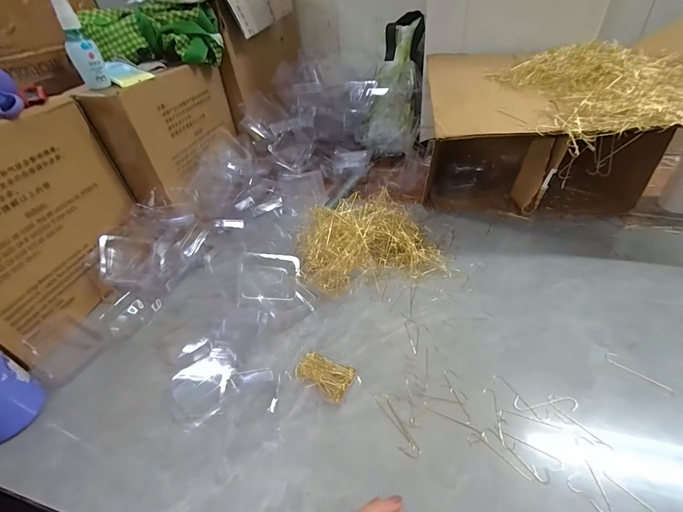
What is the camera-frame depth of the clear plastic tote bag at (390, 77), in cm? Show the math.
Opposite edges: (419, 10), (378, 155)
Actual size across the view ~ 36.1 cm
Size in the image = sqrt((419 - 378)**2 + (155 - 10)**2) = 151 px
Focal length ~ 330 px
Distance = focal length * actual size / size in the image = 330 * 36.1 / 151 = 78.9 cm
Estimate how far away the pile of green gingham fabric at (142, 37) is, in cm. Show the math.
Opposite edges: (83, 30), (220, 34)
Actual size across the view ~ 24.7 cm
Size in the image = sqrt((220 - 83)**2 + (34 - 30)**2) = 137 px
Distance = focal length * actual size / size in the image = 330 * 24.7 / 137 = 59.5 cm
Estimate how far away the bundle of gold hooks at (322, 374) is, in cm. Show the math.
Opposite edges: (301, 358), (348, 389)
Actual size across the view ~ 6.7 cm
Size in the image = sqrt((348 - 301)**2 + (389 - 358)**2) = 56 px
Distance = focal length * actual size / size in the image = 330 * 6.7 / 56 = 39.5 cm
